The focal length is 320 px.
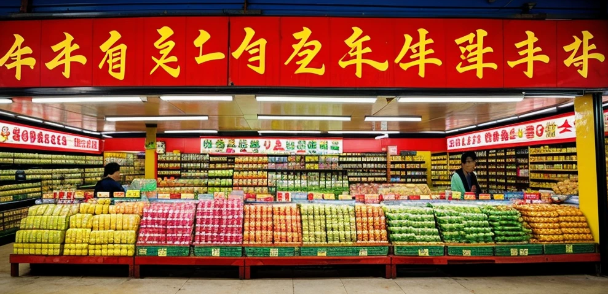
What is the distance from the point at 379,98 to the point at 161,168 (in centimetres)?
1056

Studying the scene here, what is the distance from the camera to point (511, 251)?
5061 mm

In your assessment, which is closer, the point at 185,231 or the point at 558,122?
the point at 185,231

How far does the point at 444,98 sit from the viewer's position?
542cm

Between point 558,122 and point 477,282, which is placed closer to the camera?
point 477,282

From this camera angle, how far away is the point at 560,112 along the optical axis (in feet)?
31.3

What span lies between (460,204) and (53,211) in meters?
6.93

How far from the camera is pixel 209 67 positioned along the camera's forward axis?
507cm

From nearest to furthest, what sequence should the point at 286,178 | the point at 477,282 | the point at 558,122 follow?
1. the point at 477,282
2. the point at 558,122
3. the point at 286,178

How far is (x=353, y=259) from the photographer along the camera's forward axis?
4.92m

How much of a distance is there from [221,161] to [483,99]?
33.5 feet

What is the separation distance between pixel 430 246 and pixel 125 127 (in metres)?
10.4

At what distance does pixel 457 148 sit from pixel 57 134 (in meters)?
15.4

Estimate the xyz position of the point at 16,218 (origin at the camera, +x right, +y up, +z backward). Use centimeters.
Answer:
(-778, -195, -859)

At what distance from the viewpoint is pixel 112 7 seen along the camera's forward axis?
5958mm

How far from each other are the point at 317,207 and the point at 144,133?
11.9m

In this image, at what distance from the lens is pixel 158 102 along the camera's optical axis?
627 centimetres

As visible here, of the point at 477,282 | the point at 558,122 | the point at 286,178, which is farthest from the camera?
the point at 286,178

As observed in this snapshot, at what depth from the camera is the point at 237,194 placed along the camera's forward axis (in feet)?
19.6

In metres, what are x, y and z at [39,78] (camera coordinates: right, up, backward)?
(-4.23, 1.09, -5.07)

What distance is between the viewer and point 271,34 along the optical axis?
510cm

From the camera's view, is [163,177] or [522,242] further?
[163,177]

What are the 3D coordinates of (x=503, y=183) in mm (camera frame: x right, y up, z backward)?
(7638, -1393, -12408)
